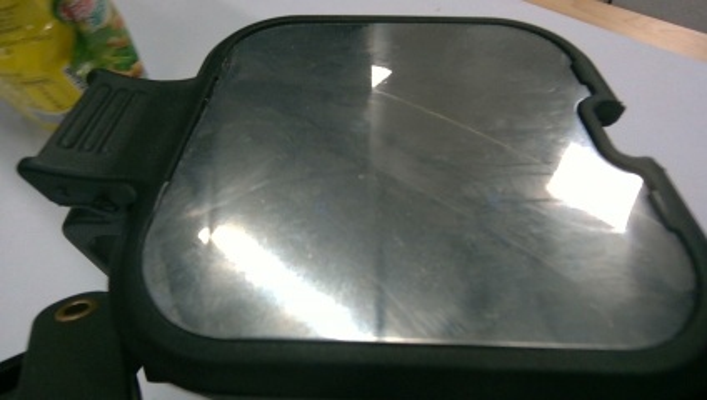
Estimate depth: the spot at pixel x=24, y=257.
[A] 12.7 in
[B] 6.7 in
B
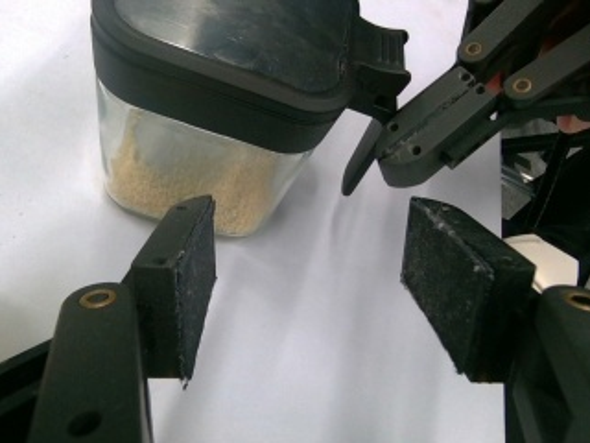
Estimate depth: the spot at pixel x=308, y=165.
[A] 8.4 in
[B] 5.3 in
A
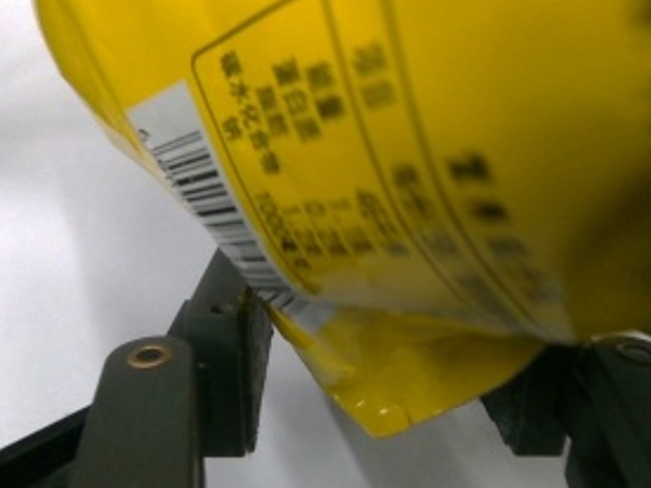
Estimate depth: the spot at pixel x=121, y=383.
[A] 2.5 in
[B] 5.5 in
A
